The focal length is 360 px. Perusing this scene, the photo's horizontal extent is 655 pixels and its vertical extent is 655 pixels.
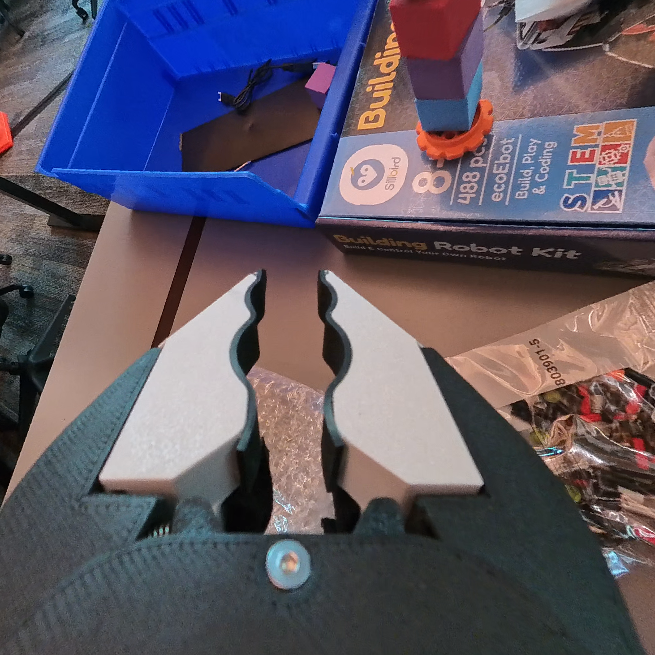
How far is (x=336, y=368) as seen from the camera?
0.351 feet

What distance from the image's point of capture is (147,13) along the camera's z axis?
35.6 cm

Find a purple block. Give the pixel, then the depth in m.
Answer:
[446, 70], 0.163 m

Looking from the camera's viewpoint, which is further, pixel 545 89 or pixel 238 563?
pixel 545 89

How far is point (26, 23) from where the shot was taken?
2.583 meters

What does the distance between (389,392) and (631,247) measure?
0.173 m

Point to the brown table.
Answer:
[280, 247]

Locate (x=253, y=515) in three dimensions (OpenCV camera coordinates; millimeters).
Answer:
(-50, 125, 241)

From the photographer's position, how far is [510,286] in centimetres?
24.5

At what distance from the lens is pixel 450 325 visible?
0.831 feet

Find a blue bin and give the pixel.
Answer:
(215, 190)

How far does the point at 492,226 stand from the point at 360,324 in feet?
0.443

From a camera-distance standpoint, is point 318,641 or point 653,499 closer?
point 318,641

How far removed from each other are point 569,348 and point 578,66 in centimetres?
15.1

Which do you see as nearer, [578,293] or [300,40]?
[578,293]

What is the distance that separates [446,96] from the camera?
0.179 m

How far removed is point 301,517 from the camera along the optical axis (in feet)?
0.746

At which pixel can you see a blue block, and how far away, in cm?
(451, 107), 18.5 cm

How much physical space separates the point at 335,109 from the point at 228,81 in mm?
208

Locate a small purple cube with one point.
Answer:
[321, 81]

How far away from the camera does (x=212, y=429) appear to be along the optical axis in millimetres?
71

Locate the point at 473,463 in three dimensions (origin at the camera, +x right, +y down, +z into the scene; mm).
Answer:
(26, 25, 70)

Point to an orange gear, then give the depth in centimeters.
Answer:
[452, 140], 20.4 centimeters
